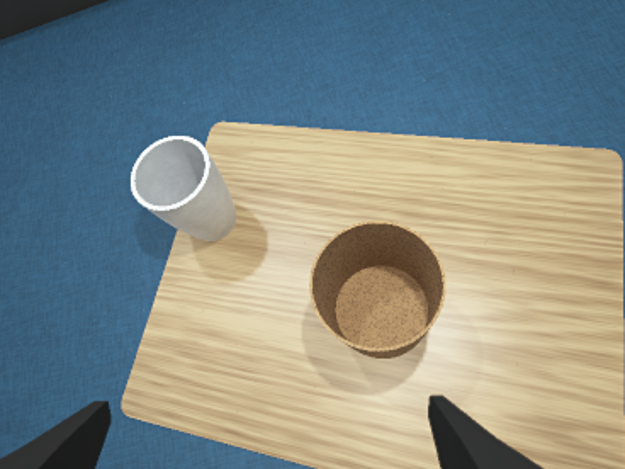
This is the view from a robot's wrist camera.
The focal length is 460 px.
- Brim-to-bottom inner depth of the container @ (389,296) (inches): 3.2
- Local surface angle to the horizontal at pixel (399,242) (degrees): 86
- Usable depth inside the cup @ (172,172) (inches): 3.5
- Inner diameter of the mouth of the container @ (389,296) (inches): 3.4
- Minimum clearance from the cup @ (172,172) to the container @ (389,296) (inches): 4.2
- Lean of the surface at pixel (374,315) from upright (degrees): 90
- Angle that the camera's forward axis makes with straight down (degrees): 24
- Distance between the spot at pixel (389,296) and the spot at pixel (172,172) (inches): 8.7
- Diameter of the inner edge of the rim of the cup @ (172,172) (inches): 2.4
